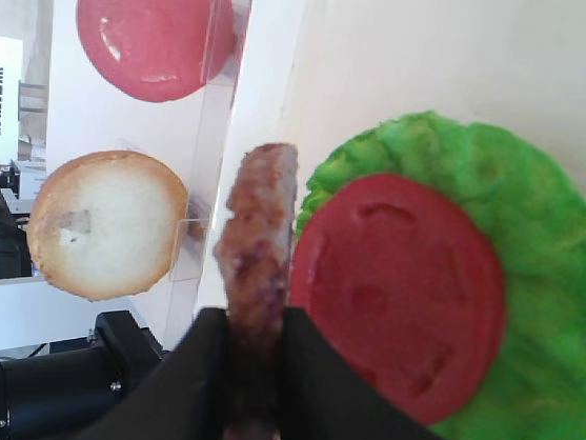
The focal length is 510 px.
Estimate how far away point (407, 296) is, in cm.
16.0
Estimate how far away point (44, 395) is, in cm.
41.3
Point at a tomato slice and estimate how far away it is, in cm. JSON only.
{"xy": [395, 295], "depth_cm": 16.4}
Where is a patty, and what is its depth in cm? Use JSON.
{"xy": [257, 243], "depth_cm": 10.8}
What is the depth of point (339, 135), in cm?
22.2
